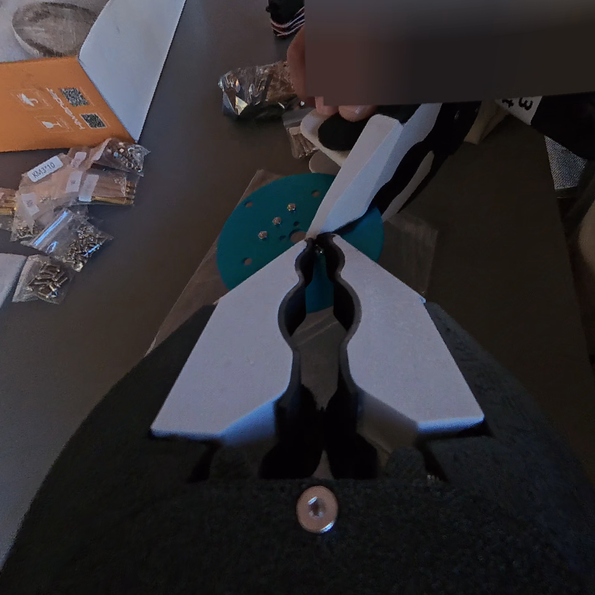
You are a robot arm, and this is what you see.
(1) Which object has the greater depth, the surface at (x=191, y=87) or the surface at (x=17, y=83)?
Solution: surface at (x=191, y=87)
(2) Which object has the greater depth, the surface at (x=542, y=401) or the surface at (x=529, y=141)?
Solution: surface at (x=529, y=141)
(3) Which object has the greater depth, the surface at (x=306, y=456) or the surface at (x=1, y=19)?
Solution: surface at (x=1, y=19)
(4) Please compute the straight-line distance between the surface at (x=1, y=19) and the surface at (x=17, y=83). (Unit: centimetres)
Solution: 12.5
(5) How far is it from the surface at (x=306, y=456) over to the surface at (x=191, y=87) (centimetres)?
Solution: 38.5
(6) I'd like to know the distance between the surface at (x=542, y=401) and the surface at (x=583, y=342). (Unit: centimetres)
Solution: 5.3
(7) What is the depth value of the surface at (x=583, y=342) (centimetres)?
Solution: 22.0
